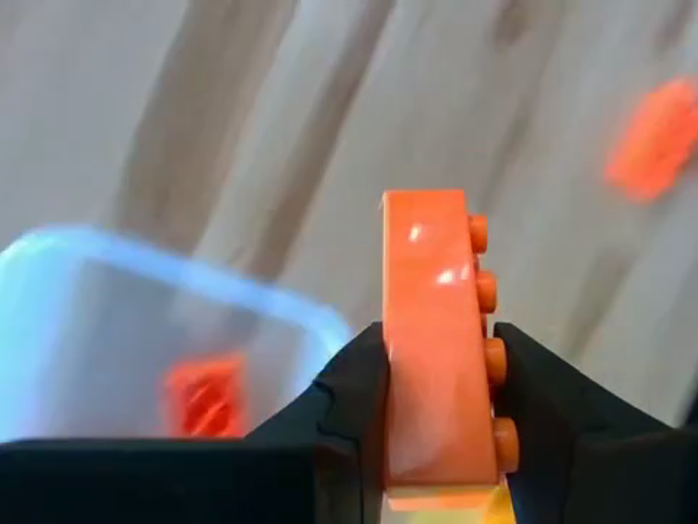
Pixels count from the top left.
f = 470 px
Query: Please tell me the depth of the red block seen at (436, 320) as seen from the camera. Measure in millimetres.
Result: About 91 mm from the camera.
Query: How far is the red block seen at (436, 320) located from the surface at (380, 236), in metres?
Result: It comes to 0.178 m.
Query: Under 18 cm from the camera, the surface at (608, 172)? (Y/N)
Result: N
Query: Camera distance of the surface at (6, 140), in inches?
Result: About 8.9 in.
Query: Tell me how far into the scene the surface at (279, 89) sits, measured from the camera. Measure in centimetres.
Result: That's 24.5 cm.
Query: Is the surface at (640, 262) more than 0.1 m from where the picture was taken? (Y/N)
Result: Y
